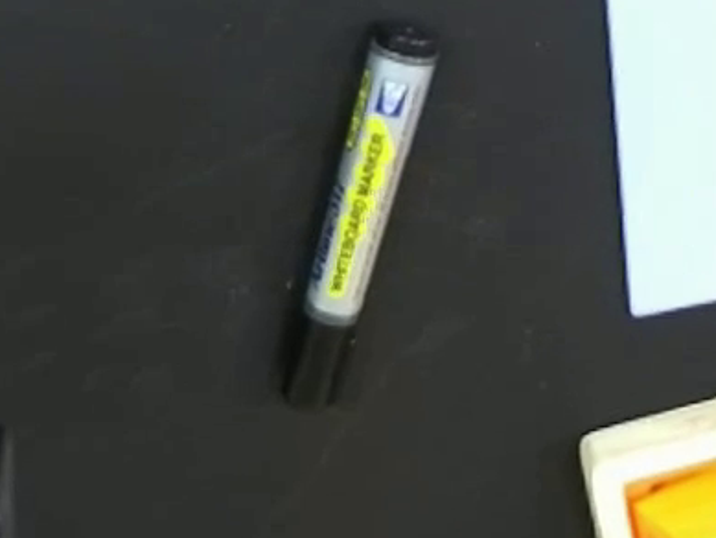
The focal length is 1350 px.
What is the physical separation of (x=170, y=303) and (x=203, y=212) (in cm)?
3.3

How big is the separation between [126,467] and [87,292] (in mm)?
71

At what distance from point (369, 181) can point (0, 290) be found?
4.77 inches

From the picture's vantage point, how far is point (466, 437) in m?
0.47

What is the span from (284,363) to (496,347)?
0.07 meters

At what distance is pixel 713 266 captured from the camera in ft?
1.47

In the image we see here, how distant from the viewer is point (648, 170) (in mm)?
429

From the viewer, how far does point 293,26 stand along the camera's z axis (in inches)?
15.38

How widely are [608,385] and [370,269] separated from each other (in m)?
0.10

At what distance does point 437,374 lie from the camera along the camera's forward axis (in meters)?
0.46

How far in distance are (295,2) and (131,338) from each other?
4.74 inches

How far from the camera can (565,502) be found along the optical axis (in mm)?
489

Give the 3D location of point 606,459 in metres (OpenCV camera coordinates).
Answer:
(0.080, 0.064, 0.465)

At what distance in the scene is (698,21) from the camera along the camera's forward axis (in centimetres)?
40.8

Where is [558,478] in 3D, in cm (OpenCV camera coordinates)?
(6.8, 7.3, 48.4)

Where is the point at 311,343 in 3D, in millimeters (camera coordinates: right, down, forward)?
(-15, 24, 428)

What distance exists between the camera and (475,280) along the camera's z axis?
440 mm

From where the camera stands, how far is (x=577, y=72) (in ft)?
1.35
